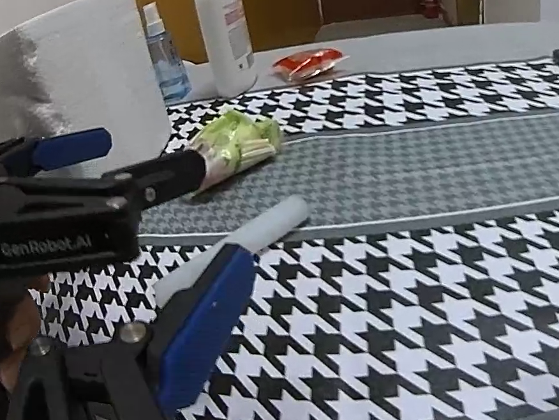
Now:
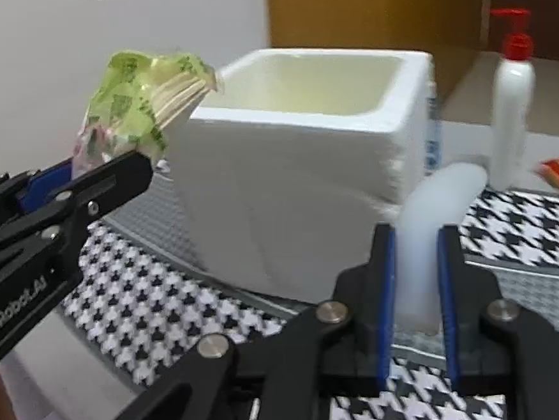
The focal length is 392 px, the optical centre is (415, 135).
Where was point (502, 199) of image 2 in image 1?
[231, 103]
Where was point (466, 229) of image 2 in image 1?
[188, 133]
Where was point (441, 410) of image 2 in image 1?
[119, 279]
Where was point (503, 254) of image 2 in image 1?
hidden
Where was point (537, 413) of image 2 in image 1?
on the gripper
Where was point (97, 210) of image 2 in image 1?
on the gripper
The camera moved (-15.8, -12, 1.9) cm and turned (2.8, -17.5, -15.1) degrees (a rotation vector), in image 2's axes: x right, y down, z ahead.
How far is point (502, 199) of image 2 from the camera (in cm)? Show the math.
In image 1: (231, 103)
Lens distortion: too large to triangulate
Depth: about 41.9 cm
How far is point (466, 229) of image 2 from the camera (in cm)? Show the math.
In image 1: (188, 133)
Lens distortion: too large to triangulate
Depth: about 37.5 cm
